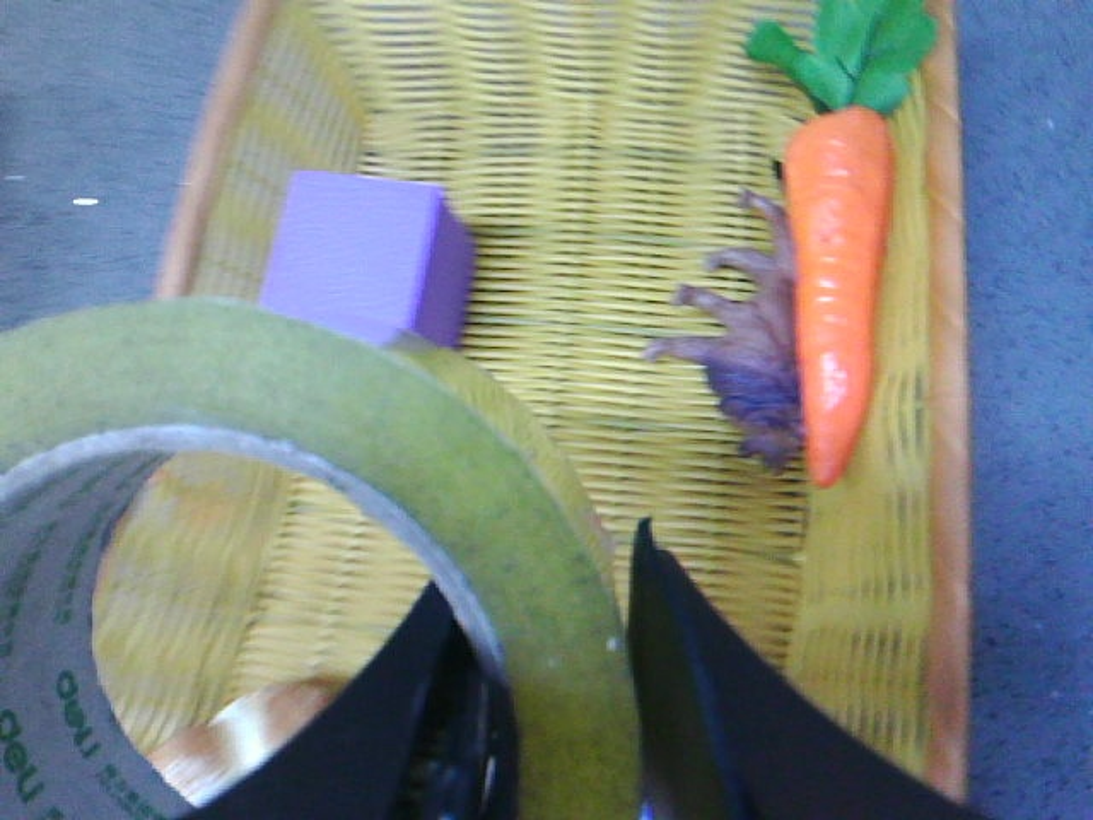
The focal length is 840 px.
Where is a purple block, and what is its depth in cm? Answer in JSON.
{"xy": [373, 255], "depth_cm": 32.5}
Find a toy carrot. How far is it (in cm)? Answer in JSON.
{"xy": [871, 43], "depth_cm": 32.8}
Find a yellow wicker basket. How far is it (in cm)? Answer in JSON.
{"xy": [593, 135], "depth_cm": 40.2}
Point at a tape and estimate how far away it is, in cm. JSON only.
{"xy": [120, 388], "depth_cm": 8.4}
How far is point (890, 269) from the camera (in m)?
0.320
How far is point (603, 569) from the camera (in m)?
0.098
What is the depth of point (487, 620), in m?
0.091
